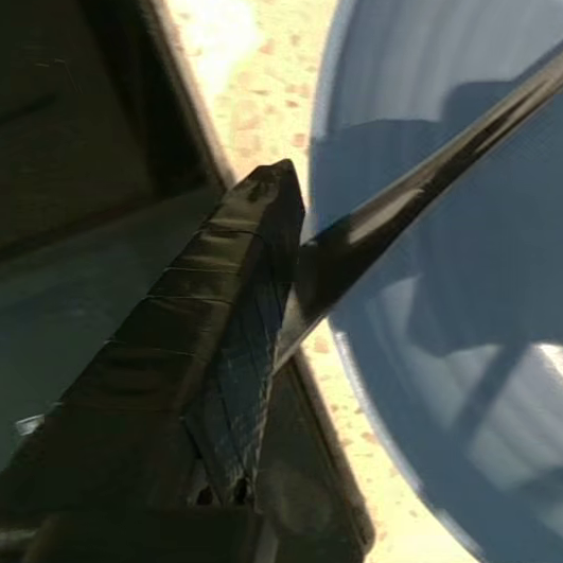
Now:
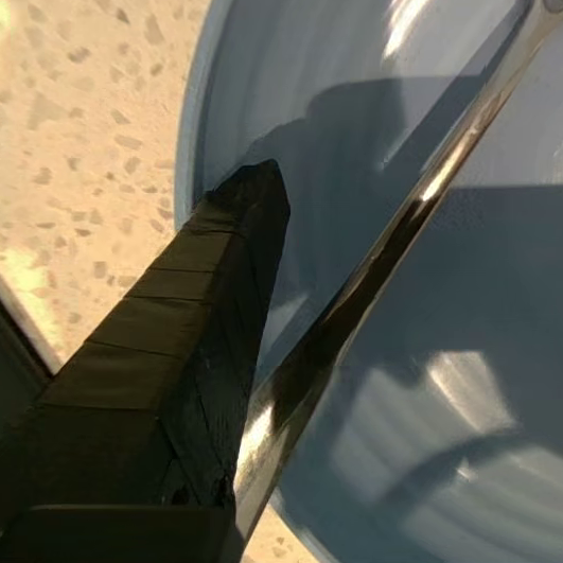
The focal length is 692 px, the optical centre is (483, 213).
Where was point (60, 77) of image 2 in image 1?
out of view
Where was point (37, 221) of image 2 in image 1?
[255, 87]
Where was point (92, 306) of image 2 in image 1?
hidden
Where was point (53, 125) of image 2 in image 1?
[285, 2]
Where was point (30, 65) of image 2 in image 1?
out of view
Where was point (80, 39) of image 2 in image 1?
out of view
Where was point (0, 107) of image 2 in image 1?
out of view
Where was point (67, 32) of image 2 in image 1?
out of view
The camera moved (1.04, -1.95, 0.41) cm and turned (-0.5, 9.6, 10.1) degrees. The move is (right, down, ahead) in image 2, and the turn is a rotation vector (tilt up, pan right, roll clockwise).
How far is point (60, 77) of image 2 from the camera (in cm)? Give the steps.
Same point in image 1: out of view, so can't triangulate
Depth by eye ≈ 13.6 cm
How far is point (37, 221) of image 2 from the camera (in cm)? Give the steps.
Same point in image 1: (255, 87)
Lens distortion: small
Without the rotation = (255, 87) rotated by (0.5, -9.6, -10.1) degrees = (96, 127)
Parallax in y = 127 - 221 = -94 px
Pixels from centre = 127 - 213 = -86 px
Depth = (focal length * move down - pixels from centre * move ahead) / parallax = (692 * (-1.95) - (-86) * 0.41) / (-94) = (-1349.4 - (-35.26)) / (-94) = -1314.14 / (-94) = 14.0 cm
